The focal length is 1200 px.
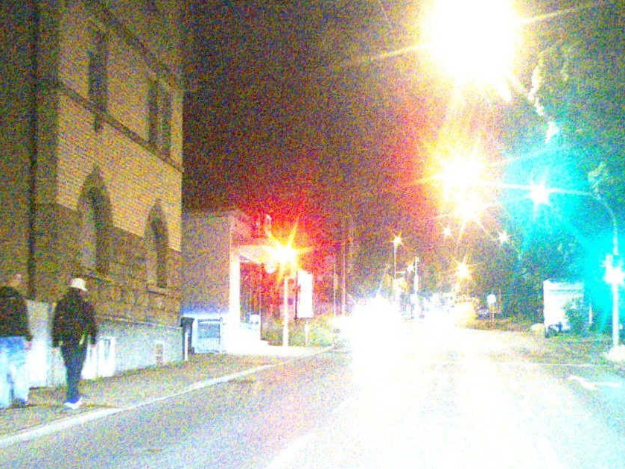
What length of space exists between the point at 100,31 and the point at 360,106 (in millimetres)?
27830

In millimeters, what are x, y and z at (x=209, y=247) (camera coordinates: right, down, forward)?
(-3139, 387, 37496)

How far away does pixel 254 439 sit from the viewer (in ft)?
46.9

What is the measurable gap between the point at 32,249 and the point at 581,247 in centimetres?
3841

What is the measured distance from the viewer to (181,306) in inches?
1199

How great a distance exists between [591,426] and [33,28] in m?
12.2

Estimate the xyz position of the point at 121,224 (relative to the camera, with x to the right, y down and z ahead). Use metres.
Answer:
(-3.93, -0.19, 25.45)

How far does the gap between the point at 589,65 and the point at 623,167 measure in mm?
2454

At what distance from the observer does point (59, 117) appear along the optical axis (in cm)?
2186

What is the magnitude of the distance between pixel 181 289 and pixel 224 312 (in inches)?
269

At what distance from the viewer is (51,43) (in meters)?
22.0

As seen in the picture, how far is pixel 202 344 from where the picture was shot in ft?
122

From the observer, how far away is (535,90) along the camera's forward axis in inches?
1110

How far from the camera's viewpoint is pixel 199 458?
12482 millimetres

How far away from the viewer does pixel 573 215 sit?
5549 centimetres

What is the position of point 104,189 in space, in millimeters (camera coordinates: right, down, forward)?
(-4073, -836, 24250)

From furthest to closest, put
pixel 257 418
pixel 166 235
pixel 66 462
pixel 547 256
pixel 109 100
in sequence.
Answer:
1. pixel 547 256
2. pixel 166 235
3. pixel 109 100
4. pixel 257 418
5. pixel 66 462

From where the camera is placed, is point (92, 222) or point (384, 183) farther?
point (384, 183)

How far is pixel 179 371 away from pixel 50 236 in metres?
6.80

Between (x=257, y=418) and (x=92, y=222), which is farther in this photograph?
(x=92, y=222)

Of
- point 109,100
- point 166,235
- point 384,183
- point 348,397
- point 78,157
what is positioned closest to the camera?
point 348,397

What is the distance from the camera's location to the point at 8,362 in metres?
16.9

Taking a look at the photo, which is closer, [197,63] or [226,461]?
[226,461]
